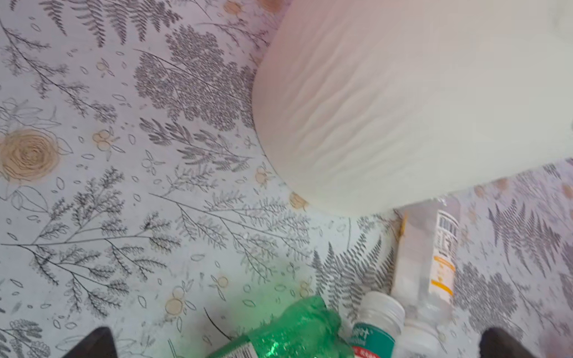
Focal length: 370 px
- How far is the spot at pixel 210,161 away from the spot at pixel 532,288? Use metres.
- Best guess: 0.456 m.
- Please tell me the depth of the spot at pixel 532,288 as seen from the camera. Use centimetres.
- It's 50.6 cm away.
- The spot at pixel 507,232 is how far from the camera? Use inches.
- I'd say 20.4 in.
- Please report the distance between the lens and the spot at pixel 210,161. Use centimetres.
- 35.9 cm or so.
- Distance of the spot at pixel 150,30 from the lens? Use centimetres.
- Roughly 37.0 cm.
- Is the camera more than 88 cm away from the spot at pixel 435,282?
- no
